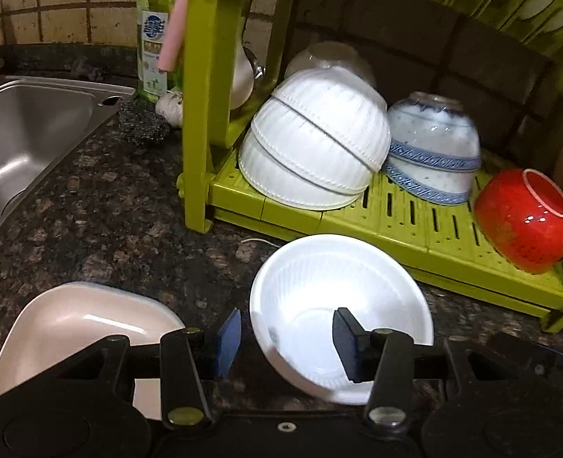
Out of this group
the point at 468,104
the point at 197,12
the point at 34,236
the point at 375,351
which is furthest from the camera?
the point at 468,104

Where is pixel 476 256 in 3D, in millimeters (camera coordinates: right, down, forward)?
(185, 25, 286)

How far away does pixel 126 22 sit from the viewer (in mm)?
474

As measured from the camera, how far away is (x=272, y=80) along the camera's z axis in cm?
41.5

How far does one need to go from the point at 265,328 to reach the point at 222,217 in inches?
5.60

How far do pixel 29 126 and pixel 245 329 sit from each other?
65.4 cm

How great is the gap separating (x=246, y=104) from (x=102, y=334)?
28.5 centimetres

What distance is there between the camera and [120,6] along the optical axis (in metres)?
0.45

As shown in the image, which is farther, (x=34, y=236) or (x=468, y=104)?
(x=468, y=104)

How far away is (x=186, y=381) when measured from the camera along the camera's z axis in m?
0.07

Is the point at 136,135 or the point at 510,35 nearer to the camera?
the point at 510,35

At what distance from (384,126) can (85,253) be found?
0.29 meters

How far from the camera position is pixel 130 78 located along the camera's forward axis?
52.7 centimetres

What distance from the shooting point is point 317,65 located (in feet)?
1.19

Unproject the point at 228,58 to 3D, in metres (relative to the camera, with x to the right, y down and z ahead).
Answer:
(-0.040, -0.127, 0.230)

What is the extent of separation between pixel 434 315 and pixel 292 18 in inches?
14.86

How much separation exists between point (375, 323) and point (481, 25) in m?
0.43

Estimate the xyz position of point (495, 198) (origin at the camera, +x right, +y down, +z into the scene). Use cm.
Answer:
(21.5, -3.2, 29.6)

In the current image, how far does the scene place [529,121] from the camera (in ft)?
1.38

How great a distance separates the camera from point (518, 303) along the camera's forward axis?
295 mm

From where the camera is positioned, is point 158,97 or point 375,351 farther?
point 158,97

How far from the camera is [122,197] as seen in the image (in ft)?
1.10

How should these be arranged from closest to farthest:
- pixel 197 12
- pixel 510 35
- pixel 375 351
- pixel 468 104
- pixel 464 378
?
pixel 464 378, pixel 375 351, pixel 197 12, pixel 510 35, pixel 468 104
